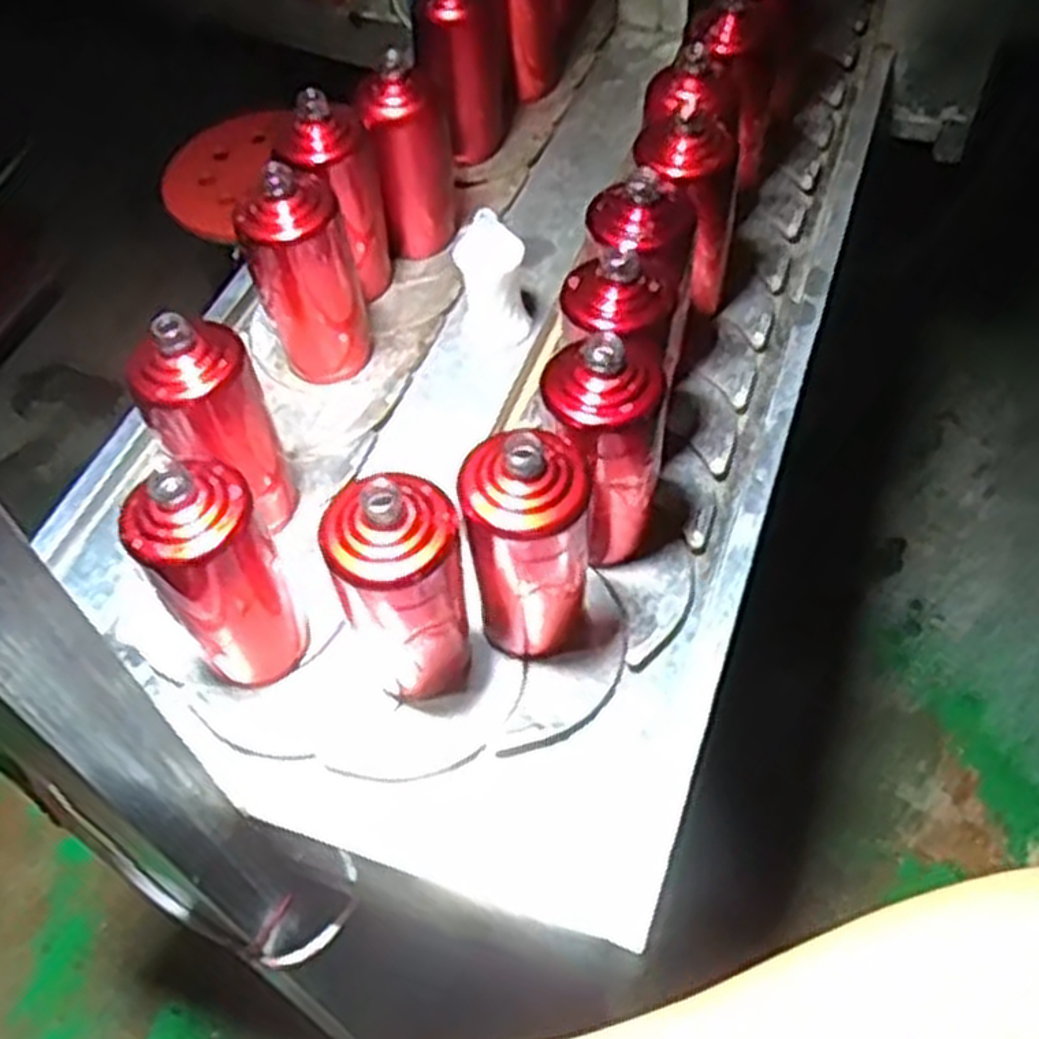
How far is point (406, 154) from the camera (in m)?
0.980
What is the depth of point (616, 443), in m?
0.728
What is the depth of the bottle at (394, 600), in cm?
70.7
